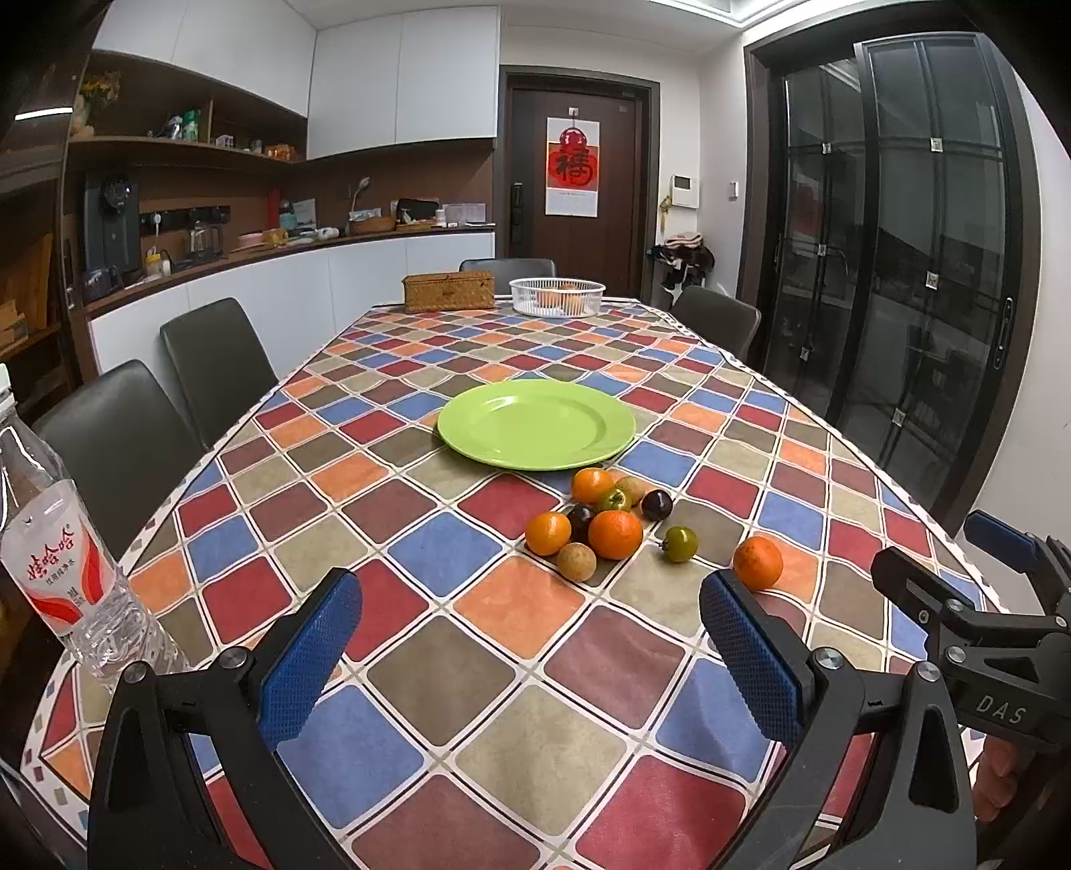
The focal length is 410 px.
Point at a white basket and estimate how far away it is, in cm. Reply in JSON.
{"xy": [537, 297], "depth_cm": 97.6}
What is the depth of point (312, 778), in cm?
14.4
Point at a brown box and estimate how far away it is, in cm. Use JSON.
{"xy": [452, 291], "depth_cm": 106.2}
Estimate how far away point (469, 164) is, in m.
1.895
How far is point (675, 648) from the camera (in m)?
0.230
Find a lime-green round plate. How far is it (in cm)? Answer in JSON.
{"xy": [533, 424], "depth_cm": 47.9}
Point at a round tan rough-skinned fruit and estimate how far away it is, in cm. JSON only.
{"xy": [578, 563], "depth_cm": 27.1}
